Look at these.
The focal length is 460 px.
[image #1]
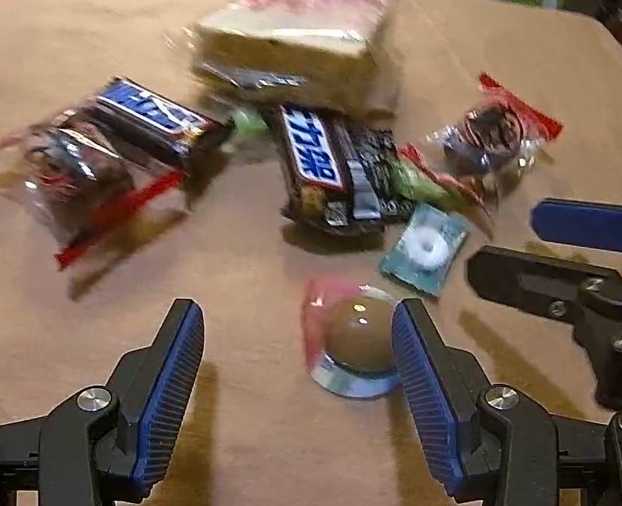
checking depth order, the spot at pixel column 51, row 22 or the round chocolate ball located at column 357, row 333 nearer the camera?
round chocolate ball located at column 357, row 333
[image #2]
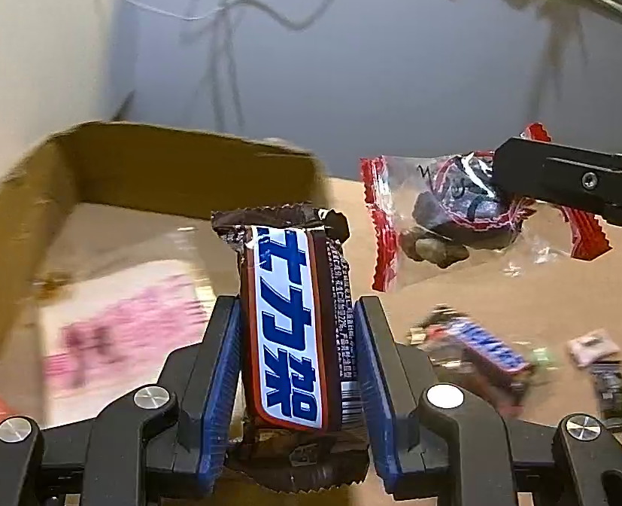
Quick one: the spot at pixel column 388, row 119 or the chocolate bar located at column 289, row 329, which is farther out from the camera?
spot at pixel column 388, row 119
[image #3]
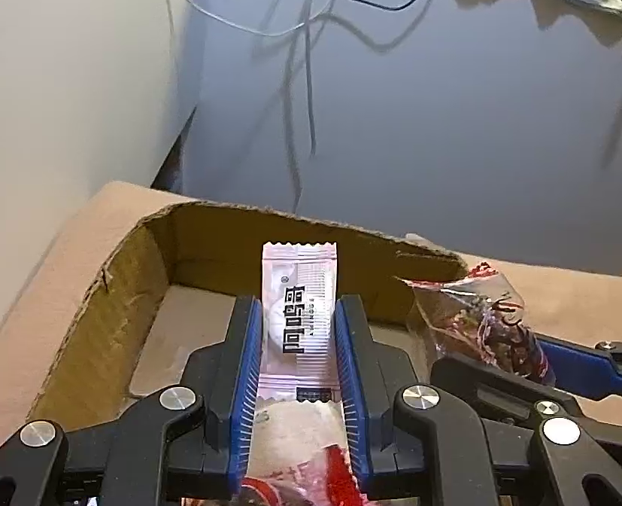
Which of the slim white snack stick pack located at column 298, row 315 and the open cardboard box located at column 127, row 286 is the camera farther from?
open cardboard box
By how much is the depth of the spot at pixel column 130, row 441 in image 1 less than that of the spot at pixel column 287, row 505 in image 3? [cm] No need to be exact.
5
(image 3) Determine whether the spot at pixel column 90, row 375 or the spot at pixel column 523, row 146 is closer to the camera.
spot at pixel column 90, row 375
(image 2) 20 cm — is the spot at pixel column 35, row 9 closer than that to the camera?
No
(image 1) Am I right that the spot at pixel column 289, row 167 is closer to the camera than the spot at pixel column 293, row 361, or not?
No
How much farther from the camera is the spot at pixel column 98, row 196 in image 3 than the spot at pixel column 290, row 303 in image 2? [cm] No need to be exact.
20
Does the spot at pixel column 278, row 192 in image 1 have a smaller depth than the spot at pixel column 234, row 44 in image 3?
Yes
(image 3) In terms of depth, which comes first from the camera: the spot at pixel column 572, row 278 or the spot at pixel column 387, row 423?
spot at pixel column 387, row 423
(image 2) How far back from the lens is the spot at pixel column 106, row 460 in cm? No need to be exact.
6
